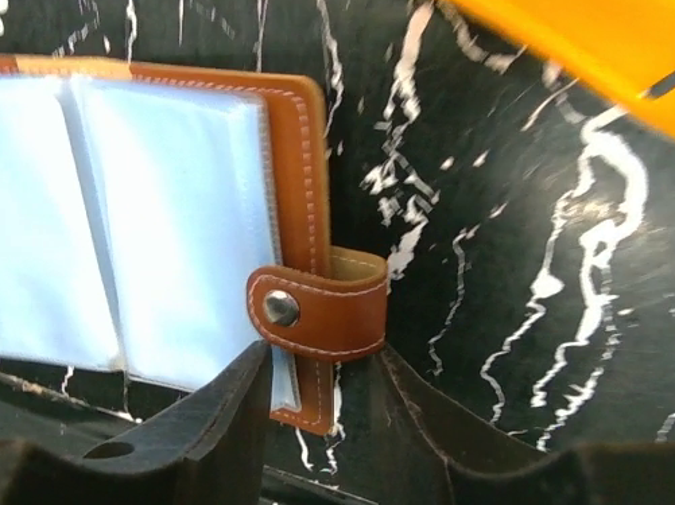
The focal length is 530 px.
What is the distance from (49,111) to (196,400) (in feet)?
0.305

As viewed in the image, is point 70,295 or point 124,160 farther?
point 70,295

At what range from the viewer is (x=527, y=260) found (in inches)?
5.65

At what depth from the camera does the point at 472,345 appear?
157 mm

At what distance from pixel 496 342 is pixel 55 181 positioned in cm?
13.5

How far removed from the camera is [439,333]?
15.8 centimetres

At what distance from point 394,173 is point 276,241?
0.122ft

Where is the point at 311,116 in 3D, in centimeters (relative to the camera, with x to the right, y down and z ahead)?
(-0.6, -3.0, 11.9)

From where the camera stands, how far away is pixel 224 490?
75mm

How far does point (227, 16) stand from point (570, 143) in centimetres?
9.2

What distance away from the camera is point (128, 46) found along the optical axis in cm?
14.7

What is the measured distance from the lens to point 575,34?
0.300 ft

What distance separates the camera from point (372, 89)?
5.37 inches

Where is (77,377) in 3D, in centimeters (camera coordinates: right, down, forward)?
(-10.3, 5.0, 20.4)

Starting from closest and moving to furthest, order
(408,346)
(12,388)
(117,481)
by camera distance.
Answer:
(117,481), (408,346), (12,388)

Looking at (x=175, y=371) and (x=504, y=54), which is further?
(x=175, y=371)

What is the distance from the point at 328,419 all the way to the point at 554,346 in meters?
0.070

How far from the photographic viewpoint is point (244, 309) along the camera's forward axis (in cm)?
14.4

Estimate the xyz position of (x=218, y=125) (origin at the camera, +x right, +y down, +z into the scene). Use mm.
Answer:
(-27, -29, 123)

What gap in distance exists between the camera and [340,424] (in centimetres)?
18.0

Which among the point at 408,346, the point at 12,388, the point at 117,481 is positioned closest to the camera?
the point at 117,481

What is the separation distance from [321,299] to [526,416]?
0.084 meters
